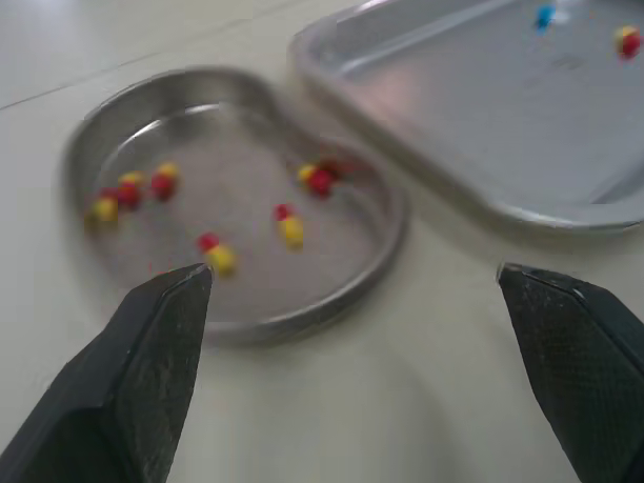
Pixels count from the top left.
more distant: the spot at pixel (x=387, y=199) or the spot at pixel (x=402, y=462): The spot at pixel (x=387, y=199).
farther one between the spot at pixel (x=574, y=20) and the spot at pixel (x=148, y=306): The spot at pixel (x=574, y=20).
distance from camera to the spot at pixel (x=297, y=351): 14 cm.
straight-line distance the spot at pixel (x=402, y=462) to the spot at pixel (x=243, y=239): 11 cm.
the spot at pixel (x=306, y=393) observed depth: 13 cm.
